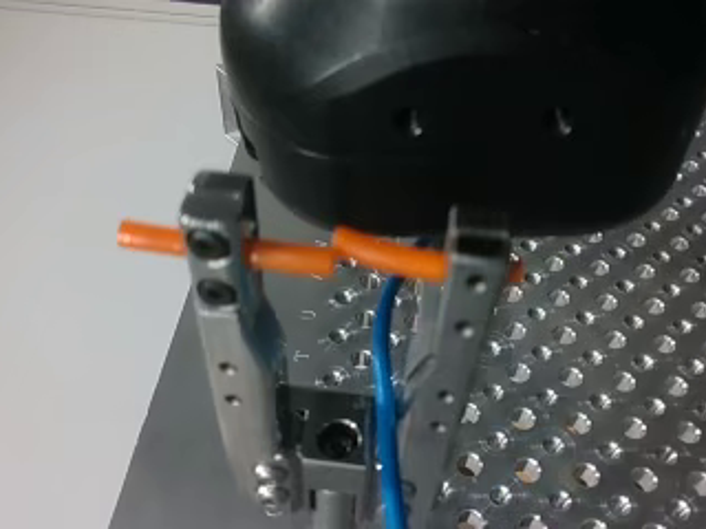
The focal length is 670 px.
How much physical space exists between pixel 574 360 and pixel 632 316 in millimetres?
37

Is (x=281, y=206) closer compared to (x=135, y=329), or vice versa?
(x=135, y=329)

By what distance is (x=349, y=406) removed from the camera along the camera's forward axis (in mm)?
102

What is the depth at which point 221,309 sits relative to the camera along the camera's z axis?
7.1 cm

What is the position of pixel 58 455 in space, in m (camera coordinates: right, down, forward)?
(-0.097, 0.063, 0.228)

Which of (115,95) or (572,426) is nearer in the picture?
(572,426)

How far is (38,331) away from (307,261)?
227 mm

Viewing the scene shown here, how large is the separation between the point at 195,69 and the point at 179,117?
48mm

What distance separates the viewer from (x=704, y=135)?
361 mm

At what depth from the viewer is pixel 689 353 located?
25.9 centimetres

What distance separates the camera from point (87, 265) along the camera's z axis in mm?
286

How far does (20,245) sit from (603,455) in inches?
9.75

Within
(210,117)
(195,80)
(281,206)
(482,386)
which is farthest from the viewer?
(195,80)

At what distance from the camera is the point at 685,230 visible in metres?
0.31

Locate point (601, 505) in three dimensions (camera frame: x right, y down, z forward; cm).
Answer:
(8.2, 8.0, 21.5)

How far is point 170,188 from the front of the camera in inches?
12.60

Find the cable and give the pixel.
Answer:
[384, 364]

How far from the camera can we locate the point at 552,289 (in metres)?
0.28
